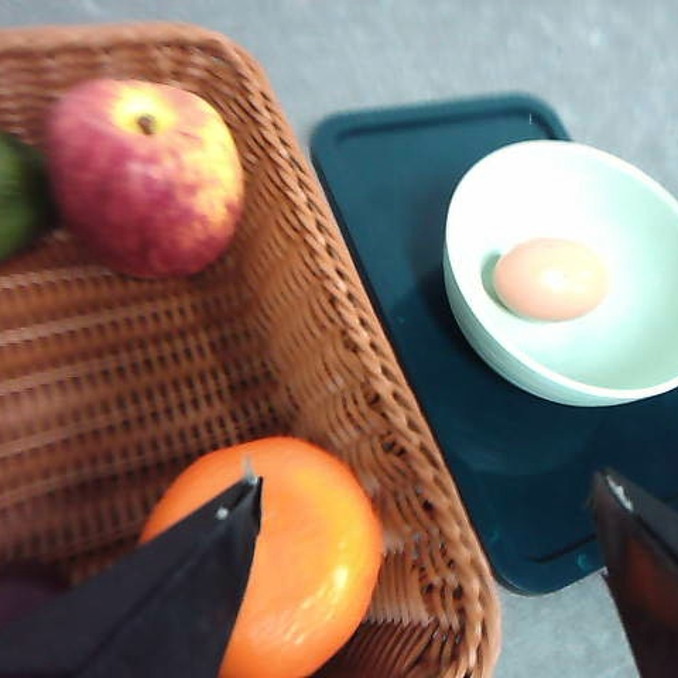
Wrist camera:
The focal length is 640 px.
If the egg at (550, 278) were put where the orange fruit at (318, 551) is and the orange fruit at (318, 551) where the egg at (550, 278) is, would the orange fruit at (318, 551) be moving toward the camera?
No.
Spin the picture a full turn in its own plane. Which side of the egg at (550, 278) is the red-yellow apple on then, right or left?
Left.
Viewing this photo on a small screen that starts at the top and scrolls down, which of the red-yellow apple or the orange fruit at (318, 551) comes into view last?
The orange fruit.
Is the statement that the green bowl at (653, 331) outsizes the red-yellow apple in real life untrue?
No.
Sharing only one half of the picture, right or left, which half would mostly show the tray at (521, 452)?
Right.
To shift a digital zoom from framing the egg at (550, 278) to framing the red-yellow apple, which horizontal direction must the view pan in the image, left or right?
Left.
